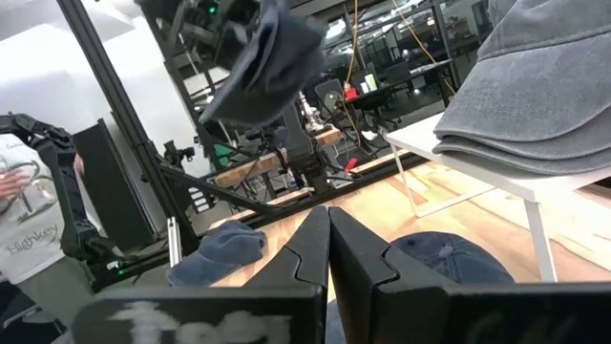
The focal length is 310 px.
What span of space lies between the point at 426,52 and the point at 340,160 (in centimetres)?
338.0

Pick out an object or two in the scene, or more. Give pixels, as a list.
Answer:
- white garment [29,240]

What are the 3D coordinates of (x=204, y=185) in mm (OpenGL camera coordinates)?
(-250, -36, -800)

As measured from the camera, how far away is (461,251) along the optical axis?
0.329 m

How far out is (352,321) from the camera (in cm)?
7.8

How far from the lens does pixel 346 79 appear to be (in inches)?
139.40

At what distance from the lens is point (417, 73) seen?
3654 millimetres

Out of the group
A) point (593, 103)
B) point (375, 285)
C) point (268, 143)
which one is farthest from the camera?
point (268, 143)

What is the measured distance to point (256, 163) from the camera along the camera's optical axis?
176.7 cm

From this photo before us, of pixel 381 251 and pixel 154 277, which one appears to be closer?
pixel 381 251

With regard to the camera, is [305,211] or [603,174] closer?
[603,174]

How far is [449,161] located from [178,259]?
2.140 ft

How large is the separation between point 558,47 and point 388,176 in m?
0.595

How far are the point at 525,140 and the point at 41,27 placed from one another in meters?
3.762

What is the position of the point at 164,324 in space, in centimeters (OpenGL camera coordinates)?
(-1.5, -1.7, -3.4)

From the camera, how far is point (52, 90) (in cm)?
281.8

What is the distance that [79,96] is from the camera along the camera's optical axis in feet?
9.510

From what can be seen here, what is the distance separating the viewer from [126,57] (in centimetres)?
283.0
